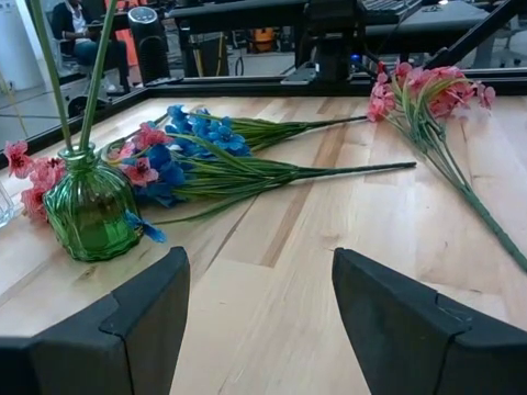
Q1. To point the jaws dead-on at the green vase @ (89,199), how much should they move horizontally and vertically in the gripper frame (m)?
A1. 0.111 m to the left / 0.030 m down.

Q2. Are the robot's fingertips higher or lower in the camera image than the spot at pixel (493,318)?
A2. Higher.

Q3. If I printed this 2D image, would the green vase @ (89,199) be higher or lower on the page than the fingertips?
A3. Higher.

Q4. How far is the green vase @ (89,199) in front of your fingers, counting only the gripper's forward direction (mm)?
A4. About 142 mm.

